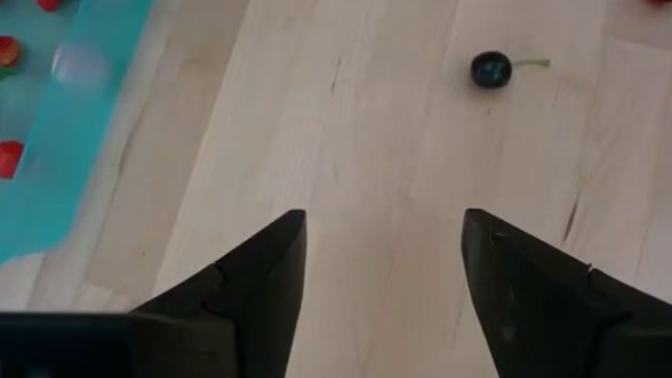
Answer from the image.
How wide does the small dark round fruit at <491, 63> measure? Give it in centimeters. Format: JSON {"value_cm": 2.4}
